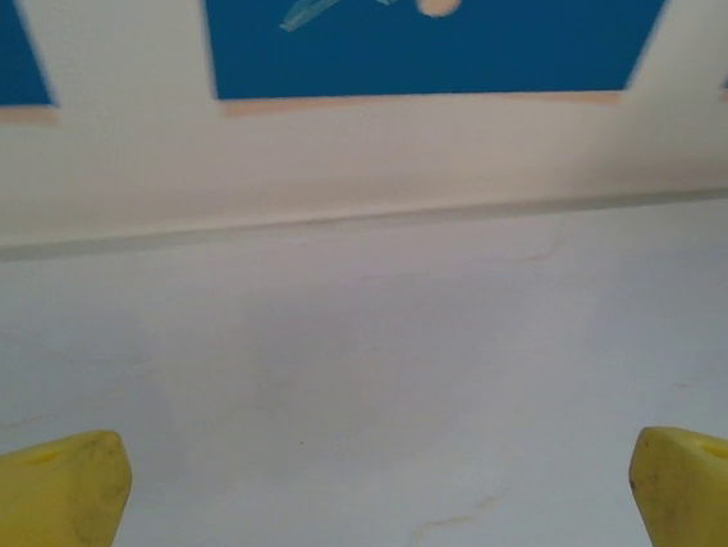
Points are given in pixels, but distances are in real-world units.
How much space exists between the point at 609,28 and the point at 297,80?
0.975 ft

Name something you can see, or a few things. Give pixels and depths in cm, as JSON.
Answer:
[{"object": "back wall", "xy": [370, 153], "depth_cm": 50.7}]

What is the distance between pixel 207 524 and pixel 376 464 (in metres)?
0.11

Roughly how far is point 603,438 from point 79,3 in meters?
0.50

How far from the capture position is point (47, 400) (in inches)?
14.20

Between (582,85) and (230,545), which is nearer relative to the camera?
(230,545)

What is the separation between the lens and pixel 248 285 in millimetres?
454

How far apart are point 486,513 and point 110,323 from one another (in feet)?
1.05

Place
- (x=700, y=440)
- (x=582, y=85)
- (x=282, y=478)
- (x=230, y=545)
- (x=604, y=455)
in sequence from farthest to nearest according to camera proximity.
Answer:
(x=582, y=85) → (x=604, y=455) → (x=282, y=478) → (x=230, y=545) → (x=700, y=440)

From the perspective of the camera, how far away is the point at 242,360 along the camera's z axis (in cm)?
39.7

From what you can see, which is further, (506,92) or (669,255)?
(669,255)

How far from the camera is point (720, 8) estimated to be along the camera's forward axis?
0.47 metres

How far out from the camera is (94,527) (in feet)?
0.28

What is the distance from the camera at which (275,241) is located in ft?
1.63

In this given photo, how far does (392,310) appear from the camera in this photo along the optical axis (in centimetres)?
44.5

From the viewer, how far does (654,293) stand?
0.49m

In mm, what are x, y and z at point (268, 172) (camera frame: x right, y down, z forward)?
(-95, -100, 498)

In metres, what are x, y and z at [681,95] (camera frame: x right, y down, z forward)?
(0.347, -0.194, 0.538)
